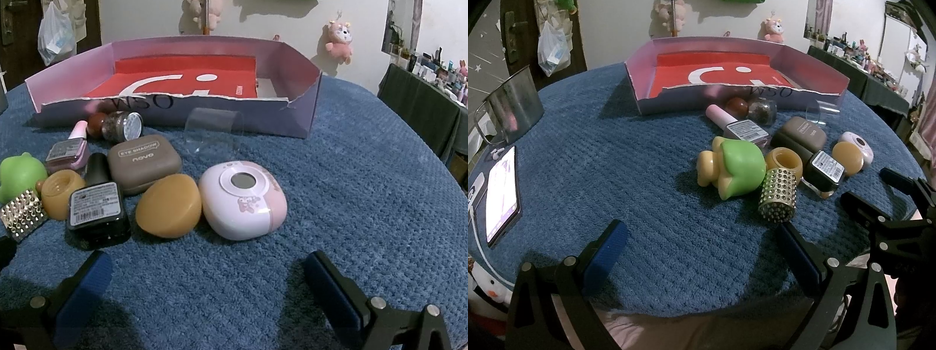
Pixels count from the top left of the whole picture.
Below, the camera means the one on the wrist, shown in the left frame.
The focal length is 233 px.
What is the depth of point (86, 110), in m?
0.199
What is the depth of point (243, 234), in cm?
11.3
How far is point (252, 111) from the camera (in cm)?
18.7
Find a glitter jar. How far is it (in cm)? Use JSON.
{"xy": [122, 124], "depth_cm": 17.8}
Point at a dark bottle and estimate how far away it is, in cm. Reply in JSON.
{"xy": [95, 212], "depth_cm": 11.2}
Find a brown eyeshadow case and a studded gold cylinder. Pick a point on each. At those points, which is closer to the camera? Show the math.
Brown eyeshadow case: pixel (142, 162), depth ≈ 14.8 cm
Studded gold cylinder: pixel (21, 214), depth ≈ 11.3 cm
Compare the depths: 11.3 < 14.8
Closer: studded gold cylinder
